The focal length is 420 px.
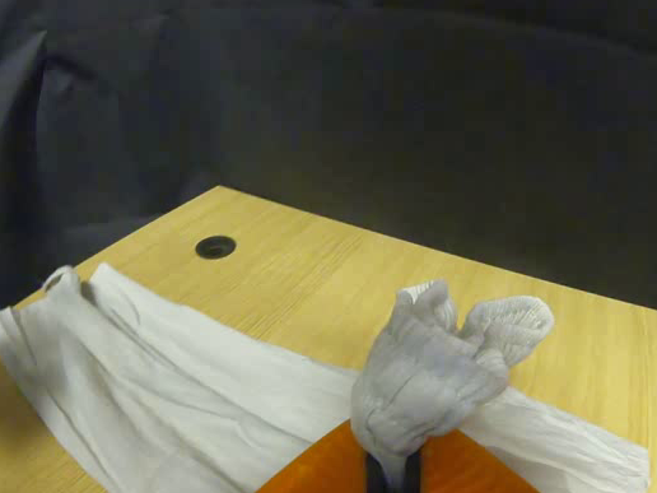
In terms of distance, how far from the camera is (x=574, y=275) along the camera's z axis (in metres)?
0.406

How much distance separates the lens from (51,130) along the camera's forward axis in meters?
0.542

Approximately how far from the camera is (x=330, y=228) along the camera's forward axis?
55.7 cm

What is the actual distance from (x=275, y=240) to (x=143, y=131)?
0.318 m

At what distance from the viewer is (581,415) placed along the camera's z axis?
266 millimetres

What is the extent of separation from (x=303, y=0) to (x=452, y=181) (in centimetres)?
27.9

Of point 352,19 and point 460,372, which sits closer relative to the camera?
point 460,372

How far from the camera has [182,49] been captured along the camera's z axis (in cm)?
50.5

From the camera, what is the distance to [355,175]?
49.1 cm

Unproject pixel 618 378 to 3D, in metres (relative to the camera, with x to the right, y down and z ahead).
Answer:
(0.265, 0.147, 0.294)

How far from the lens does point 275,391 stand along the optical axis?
32.3cm

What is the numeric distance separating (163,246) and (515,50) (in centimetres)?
49.4

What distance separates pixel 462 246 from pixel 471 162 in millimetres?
129

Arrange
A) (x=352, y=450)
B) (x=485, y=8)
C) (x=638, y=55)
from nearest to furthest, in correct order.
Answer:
(x=352, y=450) < (x=638, y=55) < (x=485, y=8)

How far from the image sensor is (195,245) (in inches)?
20.95

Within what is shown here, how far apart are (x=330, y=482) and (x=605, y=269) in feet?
1.366

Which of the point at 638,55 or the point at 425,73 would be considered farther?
the point at 425,73

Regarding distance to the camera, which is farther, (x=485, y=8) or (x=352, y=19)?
(x=352, y=19)

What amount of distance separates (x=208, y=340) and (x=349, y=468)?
0.304 metres

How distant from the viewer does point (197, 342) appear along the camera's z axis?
377mm

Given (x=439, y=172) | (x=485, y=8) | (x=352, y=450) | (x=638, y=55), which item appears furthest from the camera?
(x=439, y=172)

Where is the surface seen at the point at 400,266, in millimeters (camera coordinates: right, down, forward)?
(84, 28, 474)

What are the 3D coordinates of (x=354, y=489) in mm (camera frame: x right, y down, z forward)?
(4, 73, 90)
